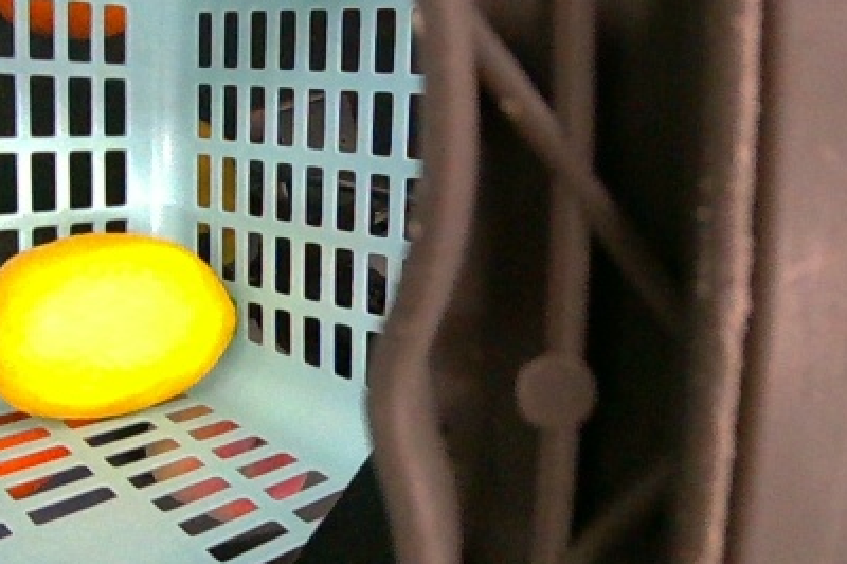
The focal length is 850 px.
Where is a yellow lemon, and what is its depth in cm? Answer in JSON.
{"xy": [94, 325], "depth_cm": 27.5}
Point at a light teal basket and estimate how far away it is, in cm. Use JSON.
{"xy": [9, 562], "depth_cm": 22.7}
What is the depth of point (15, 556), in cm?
22.9
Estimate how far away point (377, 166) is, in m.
0.278
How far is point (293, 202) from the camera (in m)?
0.298
